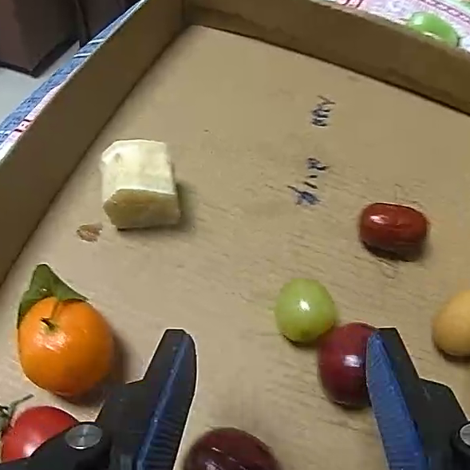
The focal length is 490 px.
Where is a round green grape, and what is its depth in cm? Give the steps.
Position in the image: (306, 311)
Opposite edges: (280, 333), (326, 289)
Span in pixels = sqrt((326 - 280)**2 + (333 - 289)**2) = 64 px
Actual span ~ 2.3 cm
Depth = focal length * actual span / span in pixels = 490 * 2.3 / 64 = 17.6 cm
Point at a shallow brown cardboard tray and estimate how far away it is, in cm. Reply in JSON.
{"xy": [352, 45], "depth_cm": 26.5}
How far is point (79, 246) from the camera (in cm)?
19.3
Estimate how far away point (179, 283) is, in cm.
19.0
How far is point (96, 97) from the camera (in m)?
0.219
